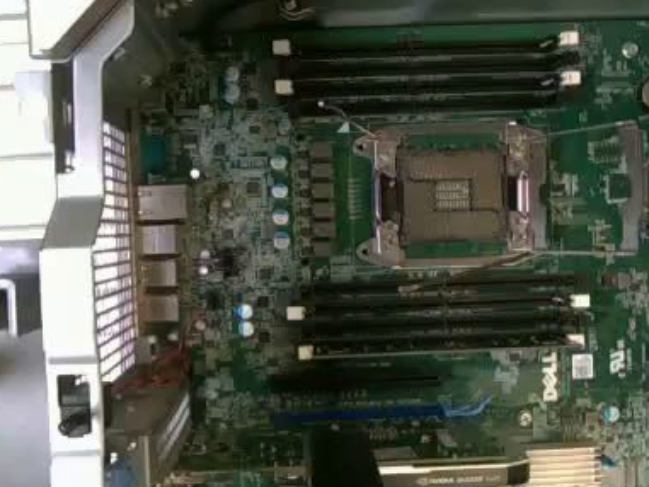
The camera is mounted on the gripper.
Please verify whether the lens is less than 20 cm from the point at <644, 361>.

no

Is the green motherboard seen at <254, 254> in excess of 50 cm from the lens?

no

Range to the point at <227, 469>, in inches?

11.7

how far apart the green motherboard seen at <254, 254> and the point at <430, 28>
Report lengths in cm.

15.5

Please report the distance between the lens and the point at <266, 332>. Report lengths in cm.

35.8

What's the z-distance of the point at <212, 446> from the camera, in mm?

326

